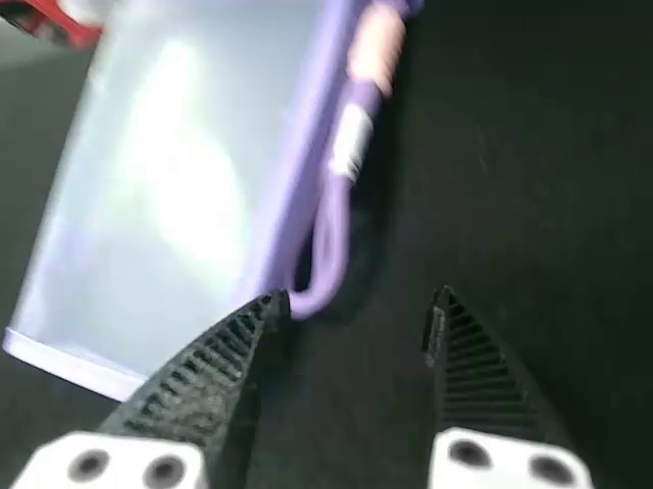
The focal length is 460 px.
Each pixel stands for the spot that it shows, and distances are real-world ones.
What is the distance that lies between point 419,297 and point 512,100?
79mm

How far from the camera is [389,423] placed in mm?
155

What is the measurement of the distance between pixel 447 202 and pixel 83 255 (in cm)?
19.7

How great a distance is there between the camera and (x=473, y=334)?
0.11 m

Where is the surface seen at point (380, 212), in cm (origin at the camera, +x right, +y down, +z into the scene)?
(2.3, -1.1, 17.9)

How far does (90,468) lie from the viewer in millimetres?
77

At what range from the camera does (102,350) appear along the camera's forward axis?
0.23m

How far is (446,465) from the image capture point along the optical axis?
0.08m

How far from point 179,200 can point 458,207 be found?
13.7 centimetres

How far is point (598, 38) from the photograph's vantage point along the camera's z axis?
6.34 inches

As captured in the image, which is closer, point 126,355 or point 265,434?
point 265,434

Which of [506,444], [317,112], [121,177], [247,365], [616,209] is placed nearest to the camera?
[506,444]

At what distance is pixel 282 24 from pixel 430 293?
0.15 meters

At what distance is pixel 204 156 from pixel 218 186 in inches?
0.83

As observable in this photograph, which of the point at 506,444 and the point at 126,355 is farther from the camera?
the point at 126,355

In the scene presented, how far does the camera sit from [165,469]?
0.08 m

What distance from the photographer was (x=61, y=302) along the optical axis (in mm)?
251

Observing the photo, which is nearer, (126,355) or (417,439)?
(417,439)

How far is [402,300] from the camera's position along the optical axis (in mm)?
165

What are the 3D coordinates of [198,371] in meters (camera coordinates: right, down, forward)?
(-0.027, 0.029, 0.101)

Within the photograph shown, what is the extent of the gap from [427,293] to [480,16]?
0.11 metres

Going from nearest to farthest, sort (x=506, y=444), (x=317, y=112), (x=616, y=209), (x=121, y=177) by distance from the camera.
(x=506, y=444) < (x=616, y=209) < (x=317, y=112) < (x=121, y=177)

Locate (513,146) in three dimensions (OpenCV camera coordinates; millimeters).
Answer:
(68, -33, 163)
